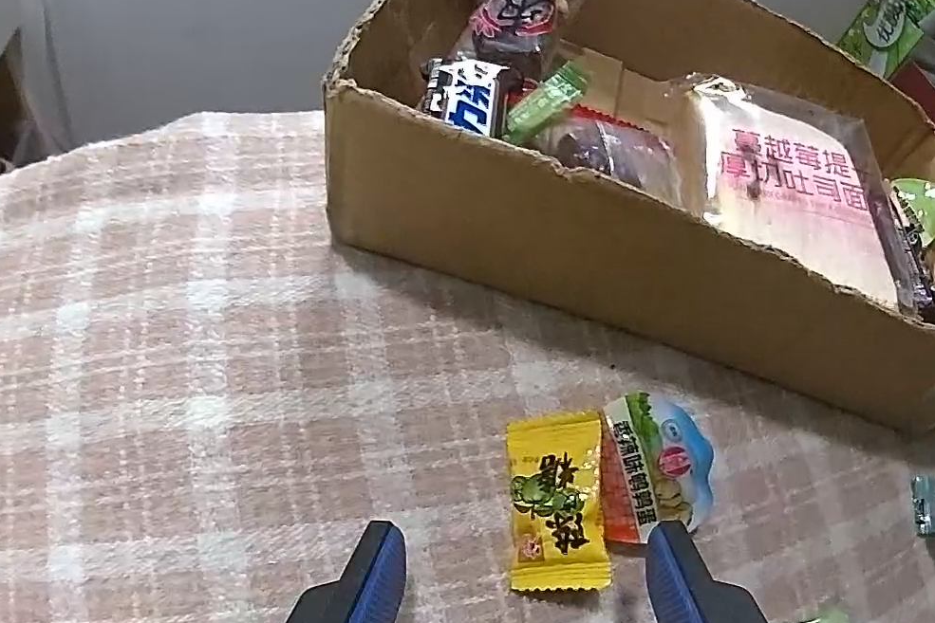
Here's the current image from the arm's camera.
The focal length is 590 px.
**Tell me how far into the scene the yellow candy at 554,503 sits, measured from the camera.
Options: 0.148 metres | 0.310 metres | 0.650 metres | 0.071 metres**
0.148 metres

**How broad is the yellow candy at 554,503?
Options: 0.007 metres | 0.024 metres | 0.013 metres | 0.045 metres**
0.024 metres

